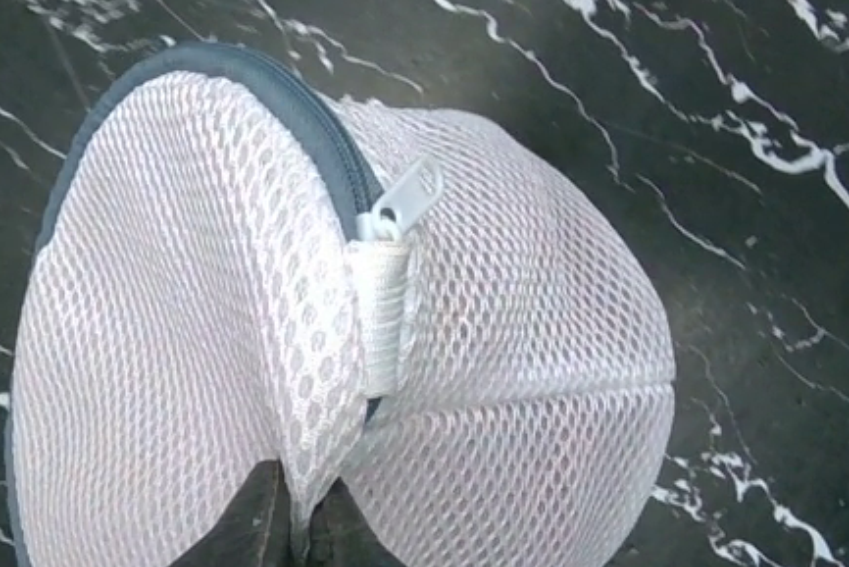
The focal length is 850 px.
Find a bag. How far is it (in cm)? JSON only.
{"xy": [342, 295], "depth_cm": 12.6}
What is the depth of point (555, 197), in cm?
20.3
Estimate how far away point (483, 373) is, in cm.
17.0
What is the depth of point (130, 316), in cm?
17.4
